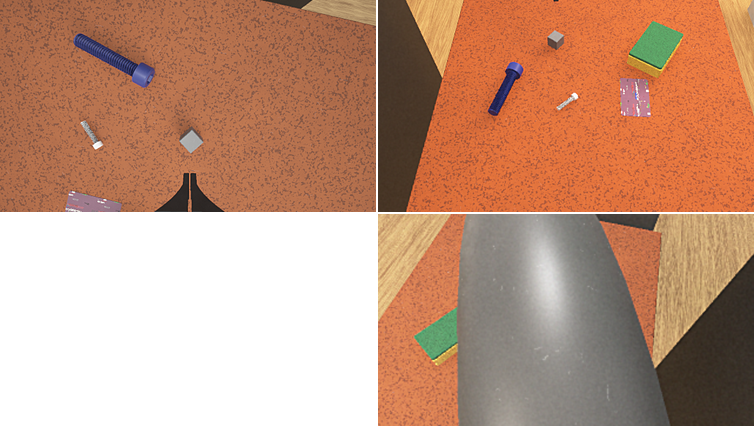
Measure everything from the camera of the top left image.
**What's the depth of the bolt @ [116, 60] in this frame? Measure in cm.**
22.1cm.

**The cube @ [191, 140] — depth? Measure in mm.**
229mm.

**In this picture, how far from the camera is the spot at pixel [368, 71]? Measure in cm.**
24.3cm.

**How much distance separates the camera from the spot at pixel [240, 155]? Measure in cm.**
25.6cm.

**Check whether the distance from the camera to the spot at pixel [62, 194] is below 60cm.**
Yes.

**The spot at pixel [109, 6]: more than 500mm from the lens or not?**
No.

